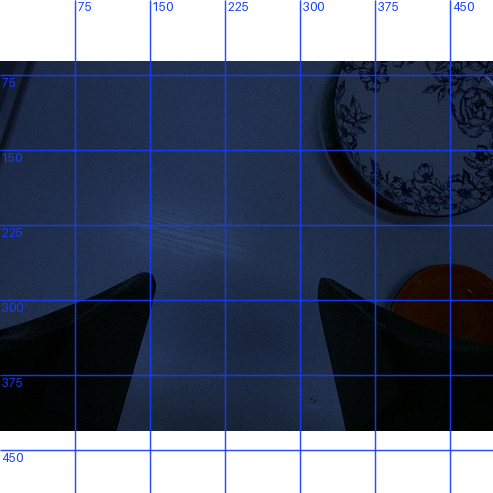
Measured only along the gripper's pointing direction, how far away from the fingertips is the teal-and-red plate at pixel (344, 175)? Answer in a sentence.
The forward offset of the teal-and-red plate at pixel (344, 175) from the gripper's fingertips along the gripper's pointing direction is 7.2 inches.
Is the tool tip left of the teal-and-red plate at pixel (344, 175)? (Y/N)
Y
